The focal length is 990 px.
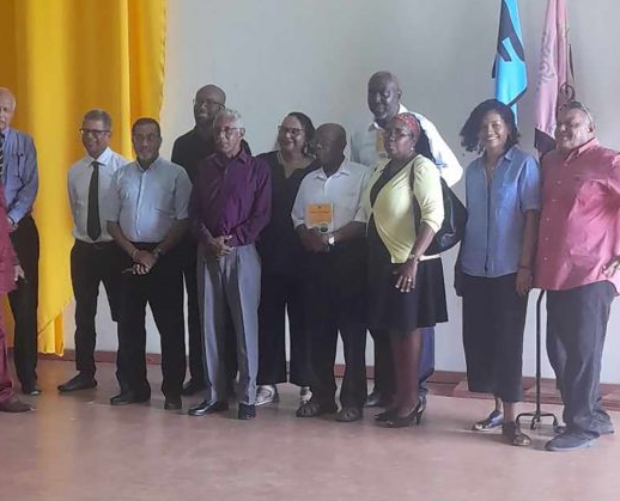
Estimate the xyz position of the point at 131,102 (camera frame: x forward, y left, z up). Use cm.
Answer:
(599, 108, 89)

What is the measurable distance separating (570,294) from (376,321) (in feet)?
2.76

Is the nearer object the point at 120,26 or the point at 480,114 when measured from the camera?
the point at 480,114

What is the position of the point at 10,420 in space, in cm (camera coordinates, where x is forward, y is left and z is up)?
(460, 139, -79)

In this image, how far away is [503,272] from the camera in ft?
13.8

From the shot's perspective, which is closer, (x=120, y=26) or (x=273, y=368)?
(x=273, y=368)

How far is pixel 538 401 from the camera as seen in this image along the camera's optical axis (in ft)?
14.8

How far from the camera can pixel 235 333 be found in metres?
4.69

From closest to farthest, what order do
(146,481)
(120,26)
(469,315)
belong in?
1. (146,481)
2. (469,315)
3. (120,26)

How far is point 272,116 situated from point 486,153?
6.03 ft

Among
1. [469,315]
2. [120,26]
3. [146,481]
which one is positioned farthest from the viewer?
[120,26]

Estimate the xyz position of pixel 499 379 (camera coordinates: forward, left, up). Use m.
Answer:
(4.25, -0.81, -0.55)

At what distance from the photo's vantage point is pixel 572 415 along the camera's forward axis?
13.5ft

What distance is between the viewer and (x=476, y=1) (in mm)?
5354

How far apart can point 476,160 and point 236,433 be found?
1.59 meters

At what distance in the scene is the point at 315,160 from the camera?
15.2 ft

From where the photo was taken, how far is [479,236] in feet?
14.0

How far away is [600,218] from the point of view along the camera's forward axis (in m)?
4.03

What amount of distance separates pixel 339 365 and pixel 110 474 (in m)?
2.16

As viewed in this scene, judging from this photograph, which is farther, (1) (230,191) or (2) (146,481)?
(1) (230,191)

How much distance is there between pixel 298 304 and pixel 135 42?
2205 millimetres

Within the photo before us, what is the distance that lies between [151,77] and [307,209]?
6.37 ft

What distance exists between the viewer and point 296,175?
4.64m
